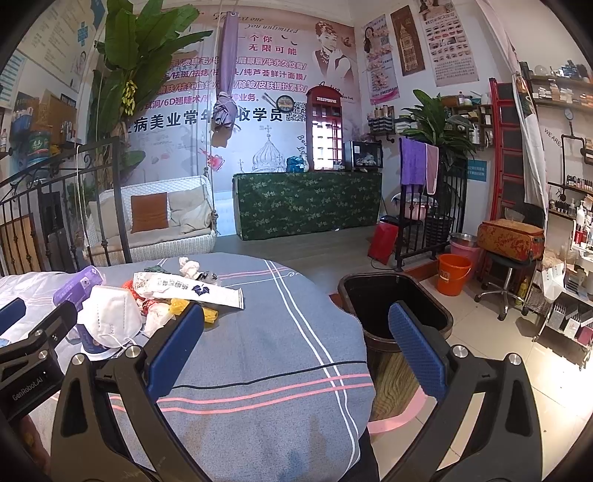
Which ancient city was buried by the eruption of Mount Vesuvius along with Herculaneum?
Pompeii was buried along with Herculaneum in AD 79.
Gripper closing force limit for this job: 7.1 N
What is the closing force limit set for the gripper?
7.1 N
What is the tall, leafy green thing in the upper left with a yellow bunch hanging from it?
A banana-like plant
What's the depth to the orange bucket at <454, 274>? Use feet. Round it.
4 feet
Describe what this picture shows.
A gripper is over a bed with a grey-blue striped cover and a pile of small items, in a salon-like room with a bin, a white wicker seat, plants and a large wall banner with Chinese writing.
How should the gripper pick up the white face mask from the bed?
Pinch it gently by its edge so it doesn't get crushed and the straps don't snag.
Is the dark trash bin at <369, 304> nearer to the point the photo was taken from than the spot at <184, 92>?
yep
